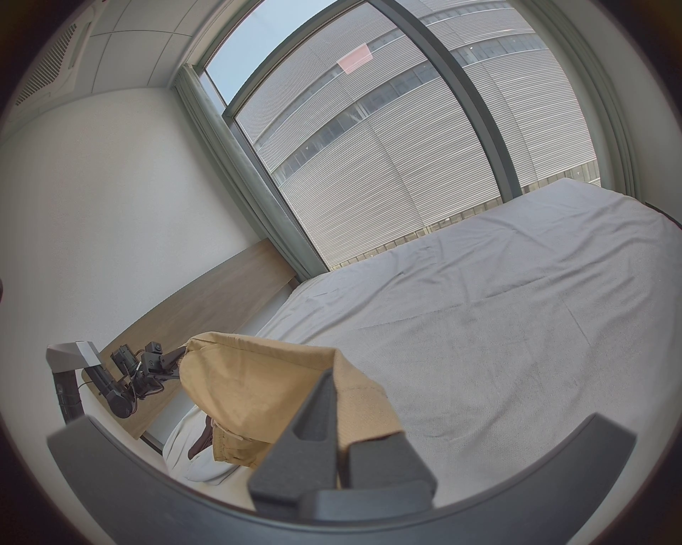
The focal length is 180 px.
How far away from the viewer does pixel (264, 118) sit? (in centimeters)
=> 109.7 centimeters.
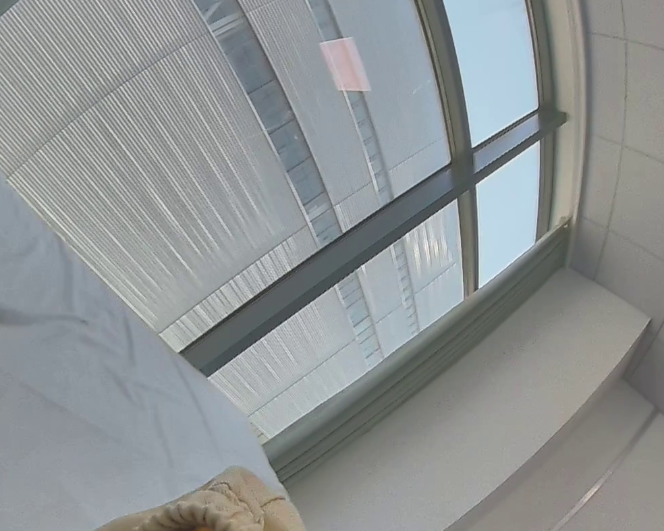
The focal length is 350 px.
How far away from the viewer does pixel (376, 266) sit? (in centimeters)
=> 171.7 centimeters.
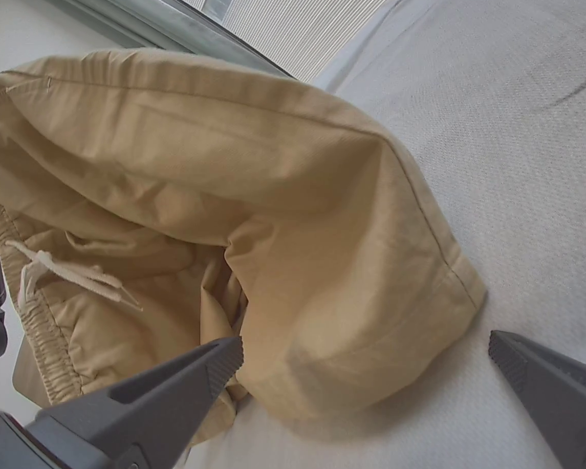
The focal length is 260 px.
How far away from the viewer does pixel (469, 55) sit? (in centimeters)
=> 13.0 centimeters.
